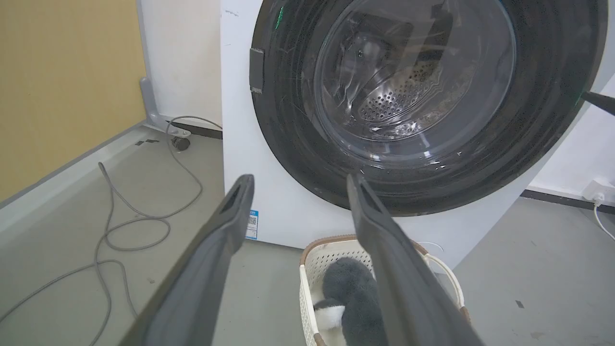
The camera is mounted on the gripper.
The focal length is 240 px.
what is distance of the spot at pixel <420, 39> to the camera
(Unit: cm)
36.6cm or so.
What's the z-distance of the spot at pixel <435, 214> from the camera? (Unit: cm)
51.3cm or so.
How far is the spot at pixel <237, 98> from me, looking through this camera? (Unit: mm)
The camera is 412mm from the spot at pixel <237, 98>.
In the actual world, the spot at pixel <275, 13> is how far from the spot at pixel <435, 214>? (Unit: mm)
My estimate is 490mm.
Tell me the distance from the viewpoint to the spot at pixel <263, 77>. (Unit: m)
It's 0.355m away.
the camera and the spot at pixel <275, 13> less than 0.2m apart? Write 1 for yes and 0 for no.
0
